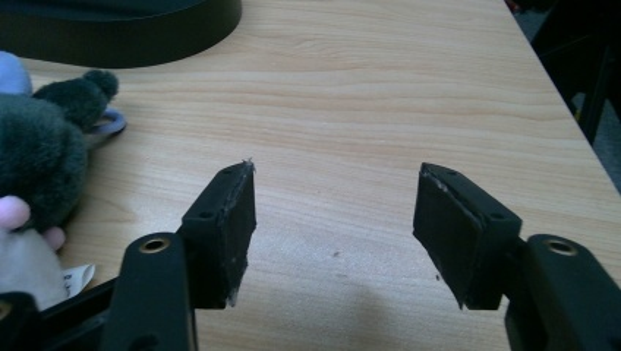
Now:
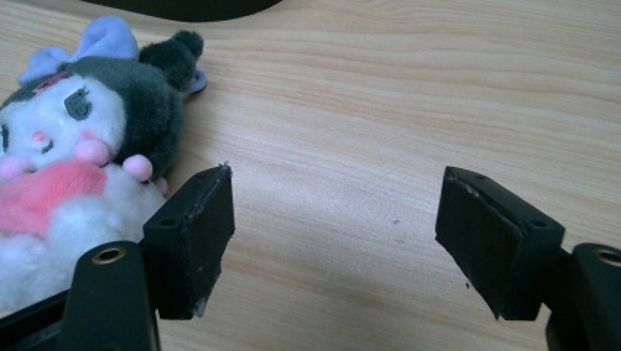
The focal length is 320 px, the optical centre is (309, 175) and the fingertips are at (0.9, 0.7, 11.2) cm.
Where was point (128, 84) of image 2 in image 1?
[2, 115]
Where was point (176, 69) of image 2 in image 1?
[78, 105]
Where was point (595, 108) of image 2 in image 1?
[519, 126]
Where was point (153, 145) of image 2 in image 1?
[35, 185]
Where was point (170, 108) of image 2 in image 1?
[63, 144]
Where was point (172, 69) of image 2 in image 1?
[73, 105]
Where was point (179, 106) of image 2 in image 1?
[79, 143]
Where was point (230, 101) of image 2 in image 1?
[152, 142]
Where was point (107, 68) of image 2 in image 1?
out of view
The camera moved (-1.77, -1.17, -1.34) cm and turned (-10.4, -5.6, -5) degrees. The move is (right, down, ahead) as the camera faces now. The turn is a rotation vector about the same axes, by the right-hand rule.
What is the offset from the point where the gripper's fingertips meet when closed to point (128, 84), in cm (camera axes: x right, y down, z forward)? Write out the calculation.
In image 1: (2, 115)
Lens distortion: small
With the camera's turn undone = (2, 115) rotated by (10.4, 5.6, 5) degrees = (51, 35)
Disparity in x = 51 − 128 = -77 px
Pixels from centre = 51 − 309 = -258 px
Depth = (focal length × move right − pixels from centre × move ahead) ÷ disparity = (320 × (-1.77) − (-258) × (-1.34)) ÷ (-77) = (-566.4 − 345.72) ÷ (-77) = -912.12 ÷ (-77) = 11.8 cm
Right of the camera = (x − centre x) × depth ÷ focal length = (128 − 309) × 11.8 ÷ 320 = -6.7 cm
Down from the camera = (y − centre y) × depth ÷ focal length = (84 − 175) × 11.8 ÷ 320 = -3.4 cm
Offset = (right, down, depth) − fingertips = (-6.7, -3.4, 11.8) − (0.9, 0.7, 11.2) = (-7.6, -4.1, 0.6) cm
Would closing now pinch that exact spot? no
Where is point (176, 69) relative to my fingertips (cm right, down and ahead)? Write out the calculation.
In image 1: (78, 105)
Lens distortion: small
With the camera's turn undone = (78, 105) rotated by (10.4, 5.6, 5) degrees = (119, 29)
Disparity in x = 119 − 176 = -57 px
Pixels from centre = 119 − 309 = -190 px
Depth = (focal length × move right − pixels from centre × move ahead) ÷ disparity = (320 × (-1.77) − (-190) × (-1.34)) ÷ (-57) = (-566.4 − 254.6) ÷ (-57) = -821 ÷ (-57) = 14.4 cm
Right of the camera = (x − centre x) × depth ÷ focal length = (176 − 309) × 14.4 ÷ 320 = -6.0 cm
Down from the camera = (y − centre y) × depth ÷ focal length = (69 − 175) × 14.4 ÷ 320 = -4.8 cm
Offset = (right, down, depth) − fingertips = (-6.0, -4.8, 14.4) − (0.9, 0.7, 11.2) = (-6.9, -5.5, 3.2) cm
Would closing now pinch that exact spot? no
